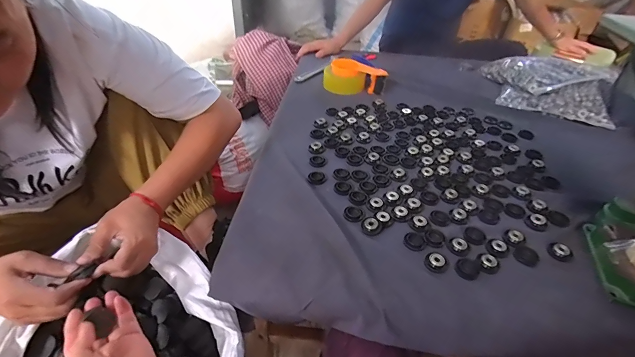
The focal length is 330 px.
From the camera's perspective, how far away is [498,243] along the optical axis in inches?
19.98

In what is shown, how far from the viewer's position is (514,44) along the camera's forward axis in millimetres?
1337

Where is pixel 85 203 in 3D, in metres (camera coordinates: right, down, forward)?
(-0.485, 0.052, 0.692)

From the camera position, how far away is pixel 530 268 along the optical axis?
48.4 centimetres

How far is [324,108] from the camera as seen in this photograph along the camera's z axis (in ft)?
2.725

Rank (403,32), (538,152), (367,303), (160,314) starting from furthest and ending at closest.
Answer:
(403,32) → (538,152) → (160,314) → (367,303)

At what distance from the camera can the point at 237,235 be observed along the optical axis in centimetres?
50.5

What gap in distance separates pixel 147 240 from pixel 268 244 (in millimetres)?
162

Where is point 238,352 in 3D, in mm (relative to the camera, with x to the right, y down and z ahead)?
(-95, 209, 398)

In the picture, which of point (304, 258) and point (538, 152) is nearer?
point (304, 258)

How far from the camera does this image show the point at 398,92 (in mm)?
920

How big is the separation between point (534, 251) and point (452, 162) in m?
0.227

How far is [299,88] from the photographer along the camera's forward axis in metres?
0.906

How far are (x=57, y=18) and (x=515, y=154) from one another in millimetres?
822

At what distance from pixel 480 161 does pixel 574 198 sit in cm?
16.7

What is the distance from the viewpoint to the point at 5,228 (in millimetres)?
600

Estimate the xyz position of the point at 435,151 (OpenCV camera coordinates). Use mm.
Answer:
(251, -59, 708)

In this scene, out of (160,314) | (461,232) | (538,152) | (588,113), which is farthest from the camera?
(588,113)

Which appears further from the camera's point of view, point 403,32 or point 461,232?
point 403,32

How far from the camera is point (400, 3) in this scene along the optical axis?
4.661 feet

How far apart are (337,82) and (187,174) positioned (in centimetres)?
53.5

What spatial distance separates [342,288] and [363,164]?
0.281 meters

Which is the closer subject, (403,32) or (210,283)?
(210,283)
